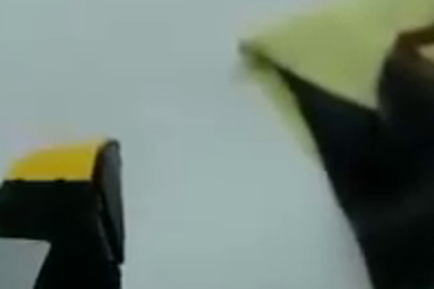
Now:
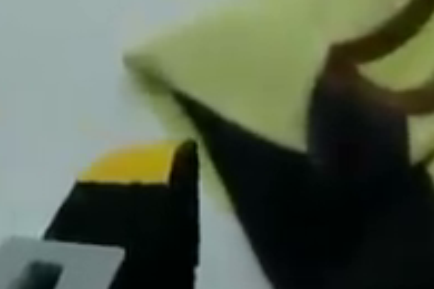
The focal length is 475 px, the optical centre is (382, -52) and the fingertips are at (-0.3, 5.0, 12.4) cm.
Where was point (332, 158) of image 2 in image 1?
[396, 116]
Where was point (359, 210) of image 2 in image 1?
[415, 153]
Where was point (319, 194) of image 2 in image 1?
[384, 143]
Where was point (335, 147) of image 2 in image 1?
[398, 108]
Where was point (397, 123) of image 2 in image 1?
out of view
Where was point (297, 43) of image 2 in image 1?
[373, 31]
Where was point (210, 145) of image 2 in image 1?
[301, 107]
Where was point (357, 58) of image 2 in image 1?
[419, 43]
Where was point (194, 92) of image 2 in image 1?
[294, 68]
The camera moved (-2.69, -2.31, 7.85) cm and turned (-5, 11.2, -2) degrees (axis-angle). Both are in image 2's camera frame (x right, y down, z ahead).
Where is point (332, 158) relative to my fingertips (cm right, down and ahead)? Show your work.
Same point in image 1: (396, 116)
Lens distortion: too large to triangulate
Depth ~ 20.6 cm
Right of the camera ~ -2.3 cm
Down from the camera ~ 9.9 cm
From the fingertips = (right, down, depth) - fingertips = (-2.3, 9.9, 20.6) - (-0.3, 5.0, 12.4) = (-2.0, 4.9, 8.2) cm
Is that point where the fingertips would close? no
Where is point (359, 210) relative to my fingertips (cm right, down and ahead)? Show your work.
Same point in image 1: (415, 153)
Lens distortion: too large to triangulate
Depth ~ 19.8 cm
Right of the camera ~ -1.1 cm
Down from the camera ~ 12.3 cm
From the fingertips = (right, down, depth) - fingertips = (-1.1, 12.3, 19.8) - (-0.3, 5.0, 12.4) = (-0.8, 7.3, 7.4) cm
Is that point where the fingertips would close? no
